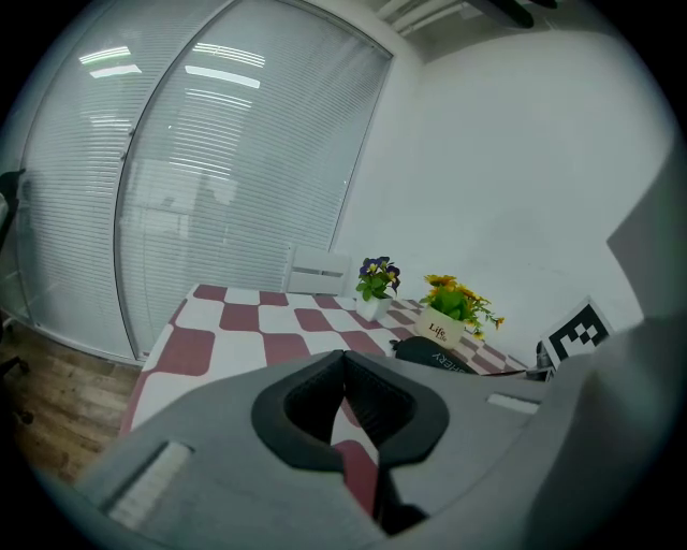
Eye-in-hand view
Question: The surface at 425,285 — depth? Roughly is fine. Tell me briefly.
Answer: About 68cm from the camera.

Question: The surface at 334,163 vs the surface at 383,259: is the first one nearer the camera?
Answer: no

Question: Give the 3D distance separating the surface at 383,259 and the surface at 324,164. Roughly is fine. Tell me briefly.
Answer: I get 63cm.

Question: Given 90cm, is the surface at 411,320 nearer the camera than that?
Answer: yes

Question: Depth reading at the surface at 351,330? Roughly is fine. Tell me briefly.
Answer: Roughly 32cm from the viewpoint.

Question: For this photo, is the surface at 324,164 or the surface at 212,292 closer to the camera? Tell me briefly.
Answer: I'd say the surface at 212,292.

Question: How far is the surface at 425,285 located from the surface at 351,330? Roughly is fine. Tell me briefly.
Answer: About 50cm.

